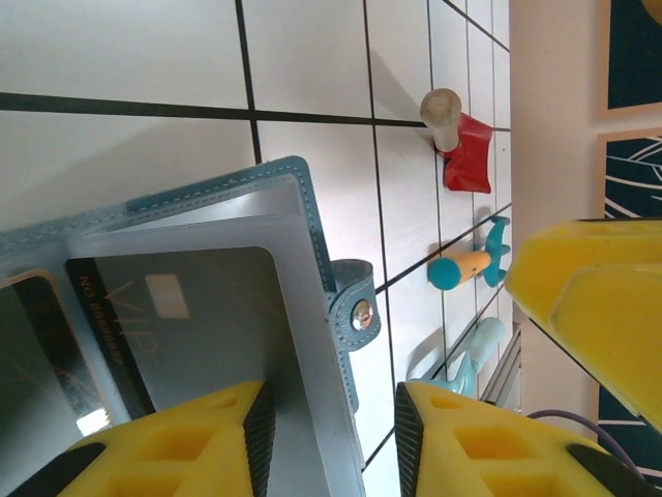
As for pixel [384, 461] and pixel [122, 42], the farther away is pixel [384, 461].
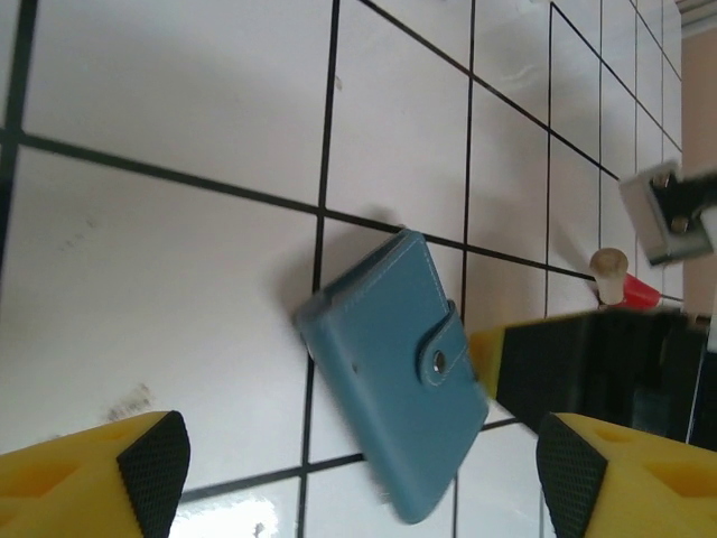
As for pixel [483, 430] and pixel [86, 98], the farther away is pixel [483, 430].
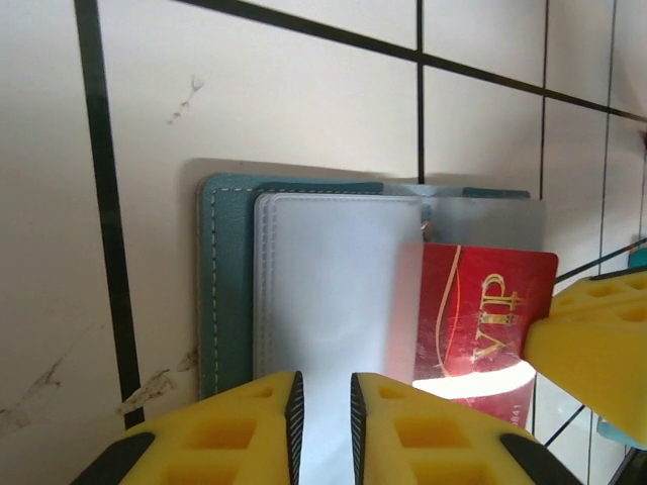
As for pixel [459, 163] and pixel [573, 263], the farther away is pixel [573, 263].
